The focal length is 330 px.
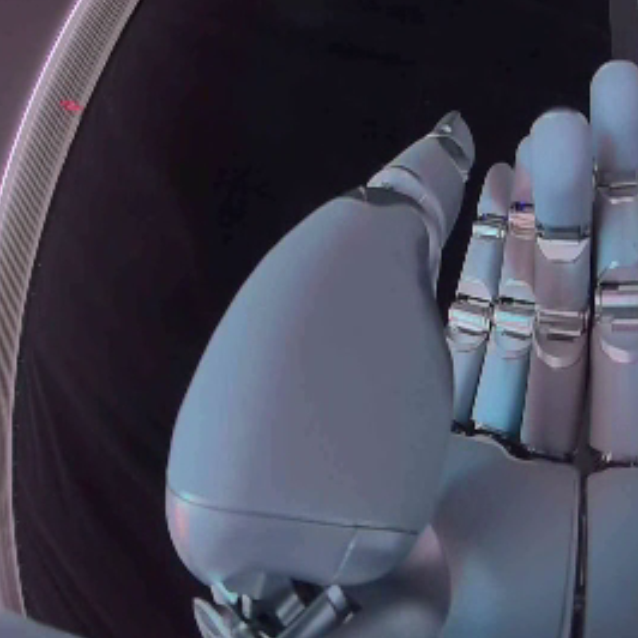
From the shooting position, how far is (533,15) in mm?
500

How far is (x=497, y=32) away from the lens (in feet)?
1.76

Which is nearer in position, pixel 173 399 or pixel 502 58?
pixel 502 58

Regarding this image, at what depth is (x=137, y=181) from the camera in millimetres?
919

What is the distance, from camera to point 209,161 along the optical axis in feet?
2.64

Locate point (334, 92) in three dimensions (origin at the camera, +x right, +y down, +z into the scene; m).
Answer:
(0.020, -0.419, 0.681)

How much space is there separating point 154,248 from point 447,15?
90.7 cm

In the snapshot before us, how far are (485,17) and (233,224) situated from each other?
28.67 inches

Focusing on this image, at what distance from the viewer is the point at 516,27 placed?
0.52m

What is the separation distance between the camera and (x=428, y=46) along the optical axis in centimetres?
60.2

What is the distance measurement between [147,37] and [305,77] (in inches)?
33.31

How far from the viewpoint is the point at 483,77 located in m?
0.55

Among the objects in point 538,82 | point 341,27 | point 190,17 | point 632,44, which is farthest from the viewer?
point 190,17

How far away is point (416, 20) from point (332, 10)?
238mm

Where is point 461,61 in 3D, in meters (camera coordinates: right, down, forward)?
(0.301, -0.459, 0.571)

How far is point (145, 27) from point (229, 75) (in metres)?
0.67

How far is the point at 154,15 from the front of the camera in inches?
41.11

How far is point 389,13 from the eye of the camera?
641 mm

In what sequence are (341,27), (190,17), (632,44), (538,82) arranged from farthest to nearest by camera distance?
(190,17), (341,27), (538,82), (632,44)

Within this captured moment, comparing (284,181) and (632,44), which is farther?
(284,181)

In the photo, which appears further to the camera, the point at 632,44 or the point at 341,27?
the point at 341,27

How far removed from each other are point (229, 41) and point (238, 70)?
0.12 m

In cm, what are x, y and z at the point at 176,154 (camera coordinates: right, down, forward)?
(-42.7, -35.2, 85.9)
